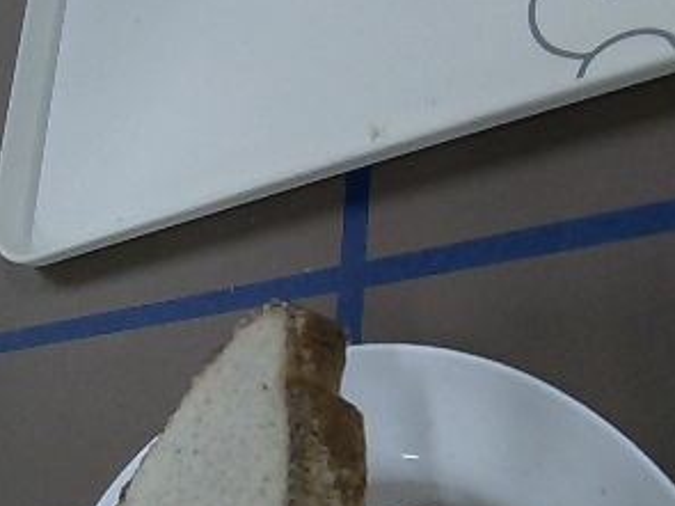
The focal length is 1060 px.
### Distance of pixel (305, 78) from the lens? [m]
Somewhere near 0.409 meters.

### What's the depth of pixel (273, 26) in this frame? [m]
That's 0.433 meters.

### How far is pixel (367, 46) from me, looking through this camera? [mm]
Roughly 399 millimeters from the viewpoint.

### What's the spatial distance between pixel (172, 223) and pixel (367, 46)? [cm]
9.9 centimeters

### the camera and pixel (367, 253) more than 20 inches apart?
No

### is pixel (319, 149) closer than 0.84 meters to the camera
Yes

